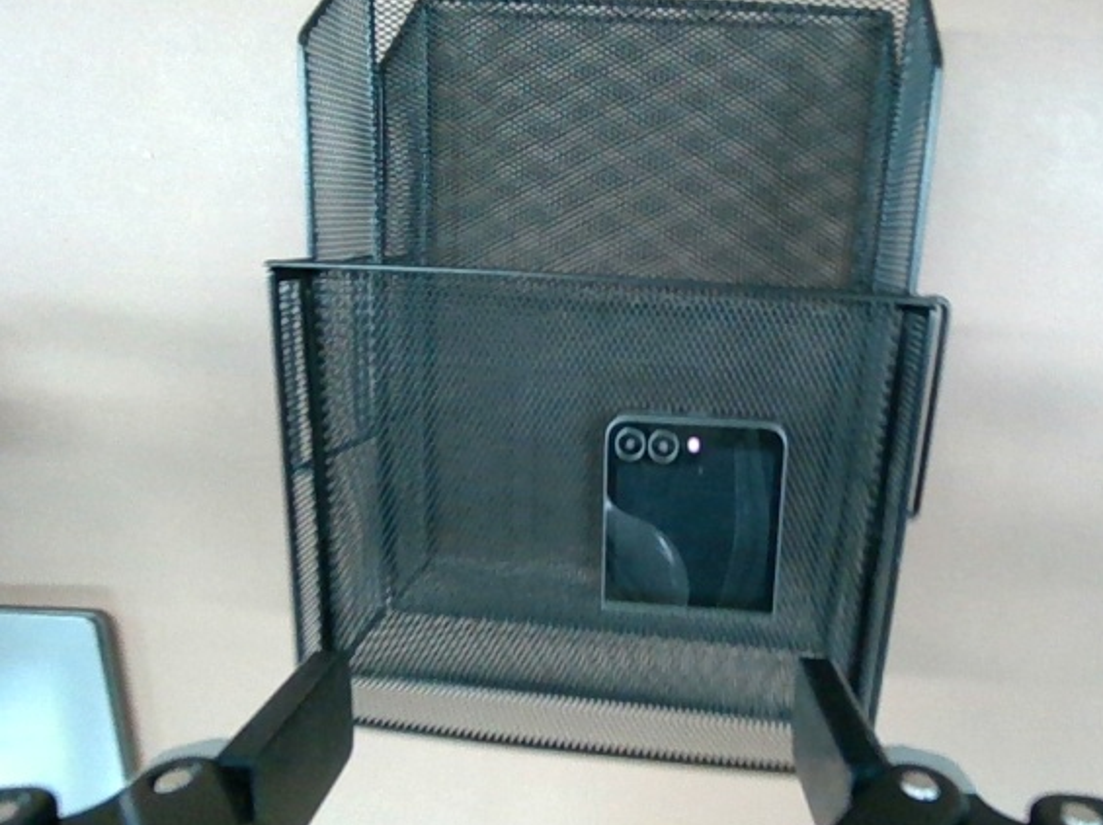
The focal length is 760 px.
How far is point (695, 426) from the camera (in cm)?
29.5
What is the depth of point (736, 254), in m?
0.41
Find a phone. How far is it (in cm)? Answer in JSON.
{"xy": [692, 484], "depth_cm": 30.0}
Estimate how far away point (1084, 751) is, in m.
0.47
